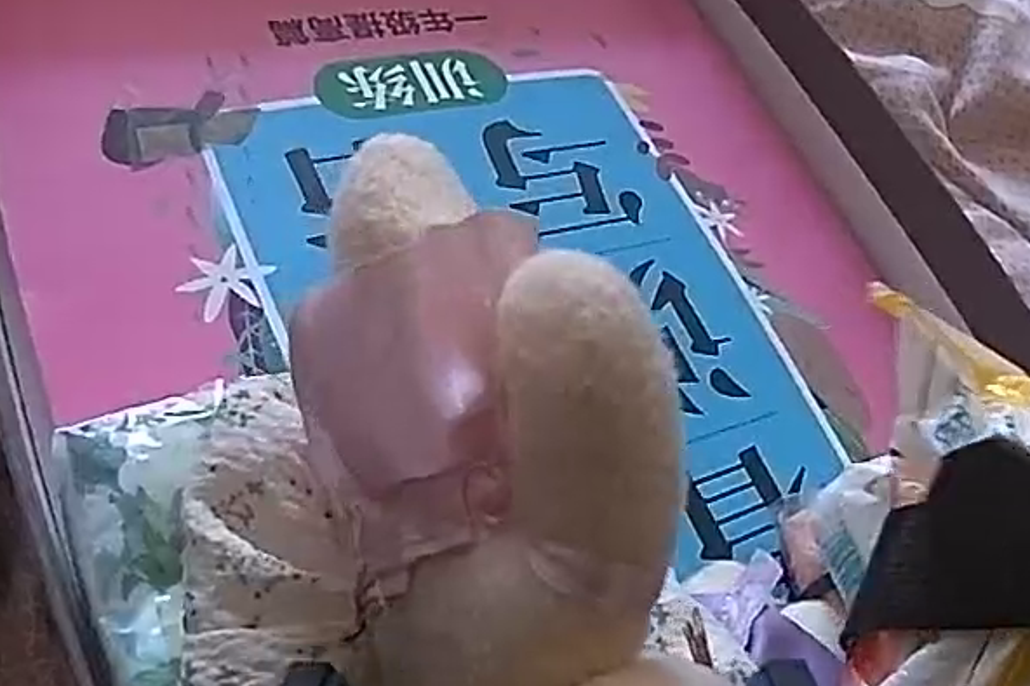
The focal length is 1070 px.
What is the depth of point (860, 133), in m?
0.279
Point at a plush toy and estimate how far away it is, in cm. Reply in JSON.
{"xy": [484, 385], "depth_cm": 10.2}
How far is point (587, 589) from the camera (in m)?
0.104
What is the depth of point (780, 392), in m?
0.244
